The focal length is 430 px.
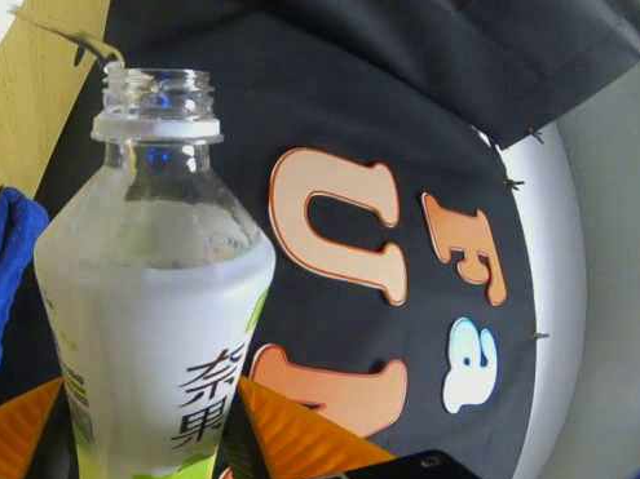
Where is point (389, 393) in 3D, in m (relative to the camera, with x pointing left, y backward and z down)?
(-0.126, -0.582, 0.255)

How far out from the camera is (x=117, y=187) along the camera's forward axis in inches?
3.05

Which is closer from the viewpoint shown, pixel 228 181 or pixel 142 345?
pixel 142 345

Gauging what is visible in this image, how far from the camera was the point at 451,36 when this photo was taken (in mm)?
870

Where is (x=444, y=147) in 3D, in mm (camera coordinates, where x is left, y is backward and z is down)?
(-328, -985, -238)

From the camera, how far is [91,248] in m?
0.070

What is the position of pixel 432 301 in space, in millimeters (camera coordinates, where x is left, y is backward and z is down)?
(-212, -723, 125)

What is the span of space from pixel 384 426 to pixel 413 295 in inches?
9.63

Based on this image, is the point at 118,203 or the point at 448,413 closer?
the point at 118,203

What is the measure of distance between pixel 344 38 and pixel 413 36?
0.585 ft

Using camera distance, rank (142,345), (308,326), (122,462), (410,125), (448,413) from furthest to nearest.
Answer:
(410,125) → (448,413) → (308,326) → (122,462) → (142,345)

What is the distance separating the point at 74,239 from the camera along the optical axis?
0.071 m

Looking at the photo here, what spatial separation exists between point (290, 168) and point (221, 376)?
0.554 m

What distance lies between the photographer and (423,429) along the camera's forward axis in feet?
2.015

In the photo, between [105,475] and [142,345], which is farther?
[105,475]

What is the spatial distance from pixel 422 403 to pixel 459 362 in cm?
14.6

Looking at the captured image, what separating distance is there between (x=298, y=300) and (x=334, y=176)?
0.251m

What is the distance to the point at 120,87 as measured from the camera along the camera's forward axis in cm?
7.3

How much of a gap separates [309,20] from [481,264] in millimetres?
697

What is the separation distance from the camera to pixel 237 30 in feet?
2.228

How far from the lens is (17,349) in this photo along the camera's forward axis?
33.2 centimetres

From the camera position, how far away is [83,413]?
0.290ft

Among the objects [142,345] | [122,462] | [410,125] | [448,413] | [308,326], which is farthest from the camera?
[410,125]
